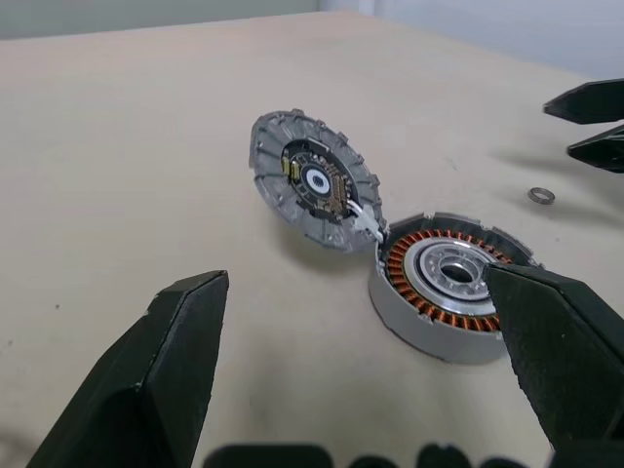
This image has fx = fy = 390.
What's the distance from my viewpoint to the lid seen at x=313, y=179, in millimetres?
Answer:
200 millimetres
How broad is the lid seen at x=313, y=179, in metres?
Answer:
0.086 metres
